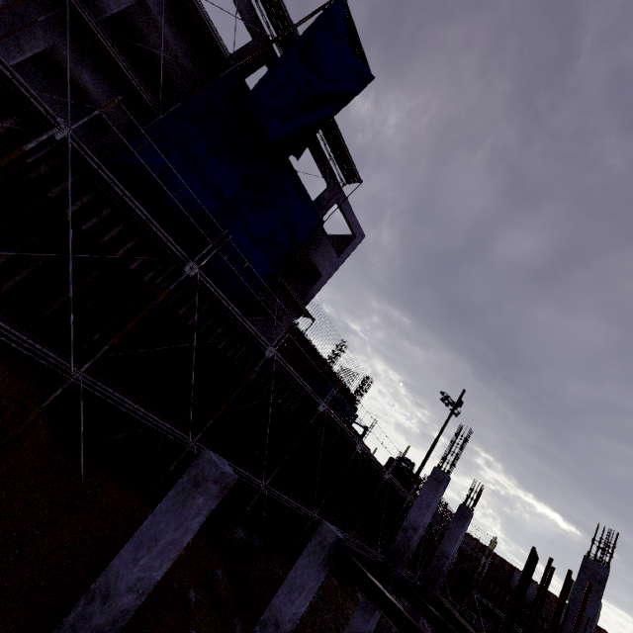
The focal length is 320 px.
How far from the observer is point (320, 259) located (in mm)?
20578

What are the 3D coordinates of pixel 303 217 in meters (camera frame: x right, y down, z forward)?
(-0.72, -5.33, 16.97)

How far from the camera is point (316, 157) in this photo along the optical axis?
1888cm

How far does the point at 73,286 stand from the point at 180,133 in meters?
7.53

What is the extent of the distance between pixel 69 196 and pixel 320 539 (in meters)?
10.7

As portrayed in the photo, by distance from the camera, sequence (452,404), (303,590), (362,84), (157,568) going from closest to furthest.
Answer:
(157,568), (303,590), (362,84), (452,404)

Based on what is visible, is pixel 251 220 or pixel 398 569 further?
pixel 251 220

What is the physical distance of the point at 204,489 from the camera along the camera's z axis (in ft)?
19.0

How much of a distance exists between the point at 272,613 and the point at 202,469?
17.9 feet

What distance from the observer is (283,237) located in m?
16.4

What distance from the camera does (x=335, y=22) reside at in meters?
15.7

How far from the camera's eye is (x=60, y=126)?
265 inches

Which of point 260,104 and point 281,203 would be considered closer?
point 260,104

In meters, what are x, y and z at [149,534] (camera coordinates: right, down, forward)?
(-2.92, 3.82, 5.55)

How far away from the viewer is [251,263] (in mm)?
15516

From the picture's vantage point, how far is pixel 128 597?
17.2ft

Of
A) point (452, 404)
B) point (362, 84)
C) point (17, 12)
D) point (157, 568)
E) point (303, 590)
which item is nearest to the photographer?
point (157, 568)

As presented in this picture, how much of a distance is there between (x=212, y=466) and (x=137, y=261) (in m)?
6.72

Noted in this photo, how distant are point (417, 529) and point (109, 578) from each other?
424 inches

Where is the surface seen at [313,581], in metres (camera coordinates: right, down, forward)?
(-0.09, 7.07, 8.45)

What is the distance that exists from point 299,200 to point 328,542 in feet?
48.2

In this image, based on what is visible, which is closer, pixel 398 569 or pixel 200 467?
pixel 200 467

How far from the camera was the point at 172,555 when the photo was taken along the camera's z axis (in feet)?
18.5
